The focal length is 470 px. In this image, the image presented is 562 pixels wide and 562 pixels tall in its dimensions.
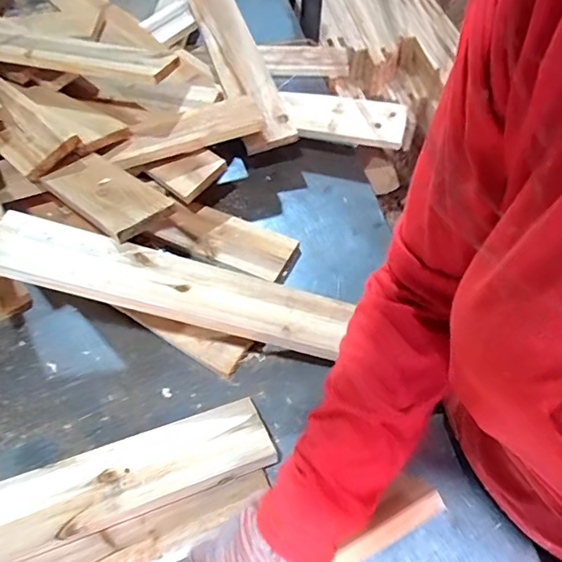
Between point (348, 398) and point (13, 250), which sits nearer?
point (348, 398)

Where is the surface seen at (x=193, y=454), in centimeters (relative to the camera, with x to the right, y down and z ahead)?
(-8.5, 16.8, 45.4)

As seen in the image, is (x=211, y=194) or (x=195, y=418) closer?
(x=195, y=418)

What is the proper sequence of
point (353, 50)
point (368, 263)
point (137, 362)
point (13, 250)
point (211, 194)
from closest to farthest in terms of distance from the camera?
point (13, 250) → point (137, 362) → point (368, 263) → point (211, 194) → point (353, 50)

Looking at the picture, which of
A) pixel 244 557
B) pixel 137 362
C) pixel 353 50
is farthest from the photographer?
pixel 353 50

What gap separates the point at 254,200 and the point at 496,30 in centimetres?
52.9

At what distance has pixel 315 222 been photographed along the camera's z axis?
0.694 m

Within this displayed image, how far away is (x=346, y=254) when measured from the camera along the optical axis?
0.653 m

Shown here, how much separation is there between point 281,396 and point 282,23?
0.943 meters

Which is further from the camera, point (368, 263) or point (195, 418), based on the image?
point (368, 263)

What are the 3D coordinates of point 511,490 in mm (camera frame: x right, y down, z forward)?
(197, 179, 398)

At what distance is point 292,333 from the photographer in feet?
1.611

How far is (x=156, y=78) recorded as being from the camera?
637 millimetres

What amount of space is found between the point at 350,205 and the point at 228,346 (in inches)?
11.82

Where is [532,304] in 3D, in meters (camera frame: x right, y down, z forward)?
(0.106, 0.010, 0.199)

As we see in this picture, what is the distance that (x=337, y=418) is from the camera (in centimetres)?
34.1

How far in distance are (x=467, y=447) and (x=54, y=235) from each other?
1.518 ft

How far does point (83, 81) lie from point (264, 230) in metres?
0.366

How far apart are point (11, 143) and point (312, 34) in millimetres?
717

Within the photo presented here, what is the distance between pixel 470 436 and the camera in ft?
1.395

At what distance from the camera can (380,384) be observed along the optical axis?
1.098 feet

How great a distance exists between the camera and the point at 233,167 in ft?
2.463

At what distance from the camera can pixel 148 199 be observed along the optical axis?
1.811ft
